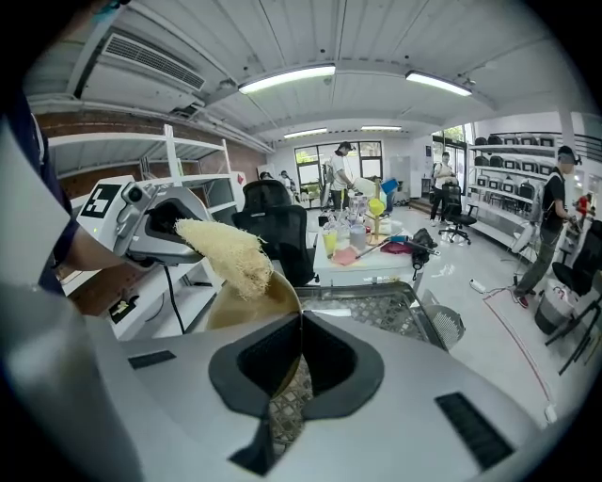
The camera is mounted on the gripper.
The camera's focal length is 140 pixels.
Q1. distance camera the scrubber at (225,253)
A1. roughly 0.09 m

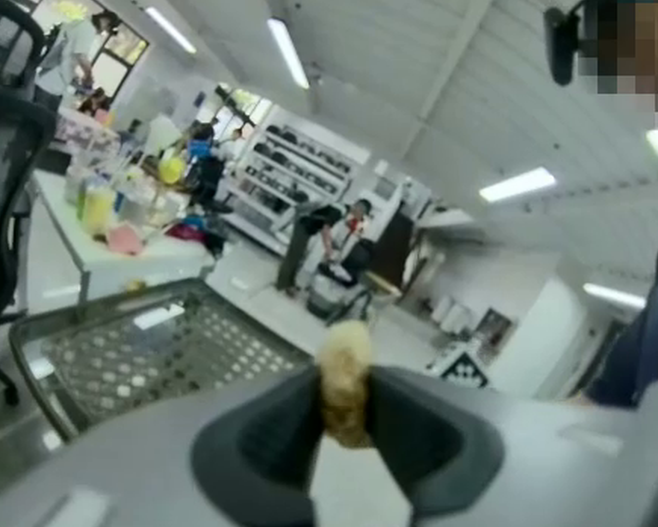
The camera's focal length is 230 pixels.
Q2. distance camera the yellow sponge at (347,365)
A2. roughly 0.10 m

